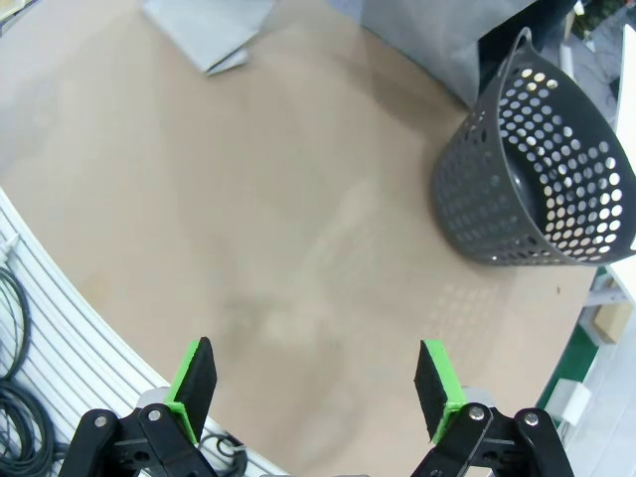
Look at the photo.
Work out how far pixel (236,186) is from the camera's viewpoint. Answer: 17.4 in
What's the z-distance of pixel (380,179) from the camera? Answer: 18.7 in
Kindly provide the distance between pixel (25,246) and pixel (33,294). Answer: 3.5 in
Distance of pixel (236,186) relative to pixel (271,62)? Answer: 8.1 in
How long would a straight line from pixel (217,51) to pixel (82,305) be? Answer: 18.2 in
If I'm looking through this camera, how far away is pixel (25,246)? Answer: 19.6 in
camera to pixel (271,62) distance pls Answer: 19.0 in
